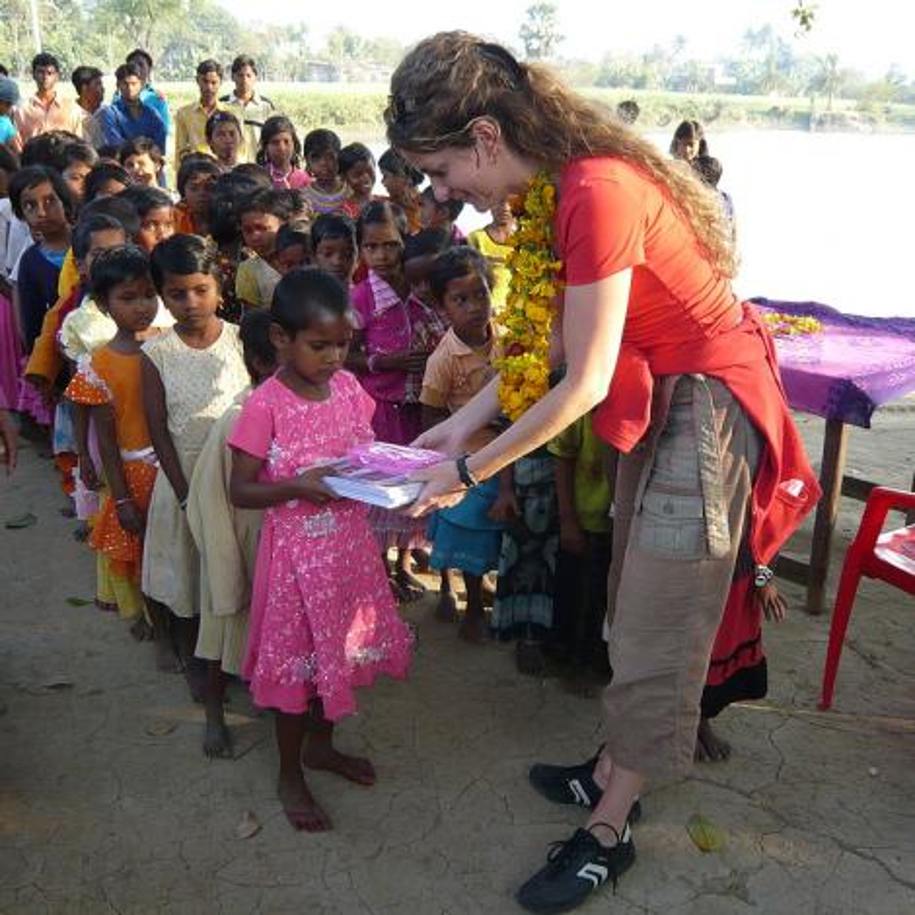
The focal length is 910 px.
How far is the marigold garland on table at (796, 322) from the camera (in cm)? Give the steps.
Edge pixels: (763, 319), (822, 326)
Actual size ~ 27.8 cm
Apparent size = sqrt((822 - 763)**2 + (326 - 319)**2) = 59 px
Distance from the camera = focal length * actual size / apparent size = 910 * 27.8 / 59 = 428.8 cm
